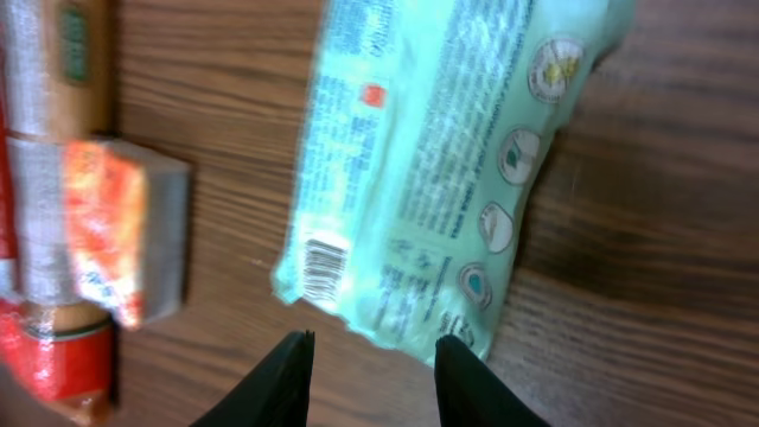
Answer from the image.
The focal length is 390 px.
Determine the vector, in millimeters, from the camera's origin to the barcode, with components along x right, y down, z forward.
(-16, 14, 121)
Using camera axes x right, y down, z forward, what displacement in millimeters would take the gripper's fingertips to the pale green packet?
(18, -67, -3)
